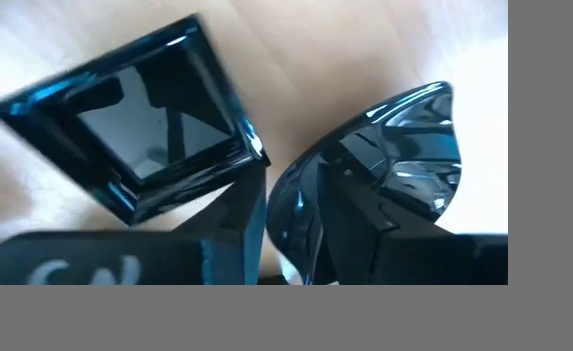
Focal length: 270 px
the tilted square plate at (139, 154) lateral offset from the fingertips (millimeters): left 56
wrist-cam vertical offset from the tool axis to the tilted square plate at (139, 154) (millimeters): up 15
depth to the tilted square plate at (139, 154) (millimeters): 95
